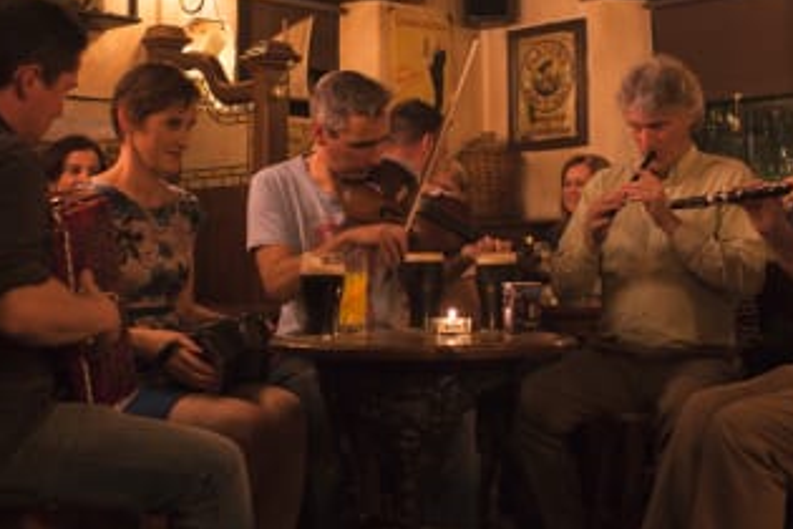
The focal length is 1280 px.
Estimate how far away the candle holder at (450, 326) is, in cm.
304.7
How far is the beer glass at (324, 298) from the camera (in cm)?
302.7
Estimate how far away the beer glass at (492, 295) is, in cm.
322.3
